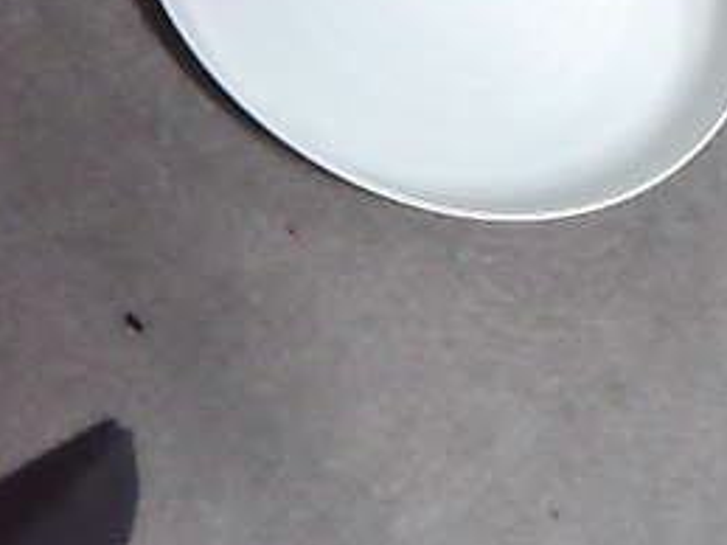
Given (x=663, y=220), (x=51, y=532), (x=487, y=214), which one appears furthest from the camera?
(x=663, y=220)

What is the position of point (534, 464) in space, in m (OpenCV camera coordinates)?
(0.044, 0.049, 0.329)

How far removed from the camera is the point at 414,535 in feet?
1.040

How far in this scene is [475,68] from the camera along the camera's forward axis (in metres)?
0.348

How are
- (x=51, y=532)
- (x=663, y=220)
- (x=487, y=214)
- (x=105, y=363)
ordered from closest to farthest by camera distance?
(x=51, y=532) < (x=105, y=363) < (x=487, y=214) < (x=663, y=220)

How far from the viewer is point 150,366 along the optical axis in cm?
31.0

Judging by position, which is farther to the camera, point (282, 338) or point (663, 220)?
point (663, 220)

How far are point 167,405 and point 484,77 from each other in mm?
120

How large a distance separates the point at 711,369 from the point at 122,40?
0.179m

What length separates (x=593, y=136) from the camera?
0.352 meters

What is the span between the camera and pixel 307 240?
32.8cm

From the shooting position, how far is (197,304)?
0.317 m

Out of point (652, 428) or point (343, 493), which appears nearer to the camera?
point (343, 493)

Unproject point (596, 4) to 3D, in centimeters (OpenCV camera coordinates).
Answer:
(6.7, -7.9, 36.5)

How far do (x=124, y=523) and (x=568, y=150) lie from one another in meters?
0.239

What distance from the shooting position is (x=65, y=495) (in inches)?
4.52

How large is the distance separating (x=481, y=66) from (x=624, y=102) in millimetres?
44

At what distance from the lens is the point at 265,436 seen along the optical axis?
0.313 metres

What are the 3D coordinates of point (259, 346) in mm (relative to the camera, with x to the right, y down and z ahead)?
(-24, 17, 318)

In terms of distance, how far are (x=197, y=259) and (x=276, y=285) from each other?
2.0cm

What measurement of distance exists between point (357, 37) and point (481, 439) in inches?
4.33

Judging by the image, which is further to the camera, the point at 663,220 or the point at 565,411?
the point at 663,220

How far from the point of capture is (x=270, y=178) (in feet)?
1.079
